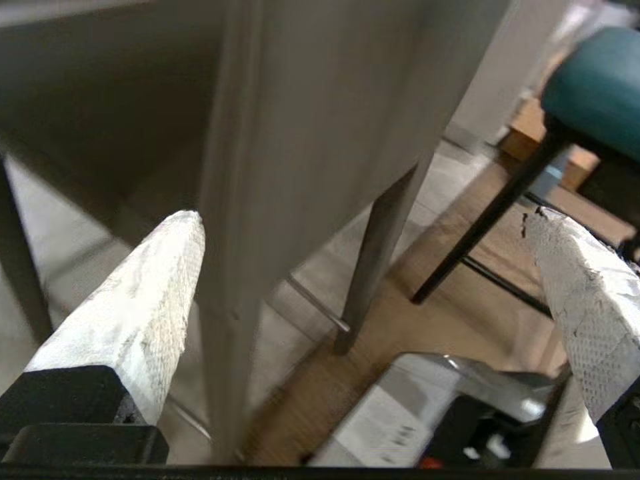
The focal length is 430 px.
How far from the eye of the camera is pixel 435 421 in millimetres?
714

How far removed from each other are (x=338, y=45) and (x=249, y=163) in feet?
0.247

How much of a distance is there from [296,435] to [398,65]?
70.0cm

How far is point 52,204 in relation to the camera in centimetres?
105.9

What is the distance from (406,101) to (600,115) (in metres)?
0.436

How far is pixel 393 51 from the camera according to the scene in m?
0.276

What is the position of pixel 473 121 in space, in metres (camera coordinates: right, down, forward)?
(0.517, -0.402, 1.443)

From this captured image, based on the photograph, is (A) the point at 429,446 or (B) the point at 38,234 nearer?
(A) the point at 429,446

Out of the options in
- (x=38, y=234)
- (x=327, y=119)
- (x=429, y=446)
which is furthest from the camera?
(x=38, y=234)

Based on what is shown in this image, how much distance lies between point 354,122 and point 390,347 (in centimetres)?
76.7

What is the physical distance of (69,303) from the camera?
890mm

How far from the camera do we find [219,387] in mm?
406

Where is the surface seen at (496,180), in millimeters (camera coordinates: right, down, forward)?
(643, -218, 1554)

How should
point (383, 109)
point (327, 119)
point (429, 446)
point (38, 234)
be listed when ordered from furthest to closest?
1. point (38, 234)
2. point (429, 446)
3. point (383, 109)
4. point (327, 119)

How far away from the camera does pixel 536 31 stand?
1.201m

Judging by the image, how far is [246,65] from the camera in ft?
0.607

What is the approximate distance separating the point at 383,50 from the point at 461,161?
4.668 ft

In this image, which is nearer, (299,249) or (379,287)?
(299,249)

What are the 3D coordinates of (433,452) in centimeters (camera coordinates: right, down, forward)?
(18.2, 34.1, 68.1)

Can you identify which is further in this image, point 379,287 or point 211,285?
point 379,287

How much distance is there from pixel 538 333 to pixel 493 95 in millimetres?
748

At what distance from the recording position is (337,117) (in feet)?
0.886

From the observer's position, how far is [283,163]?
0.254 metres
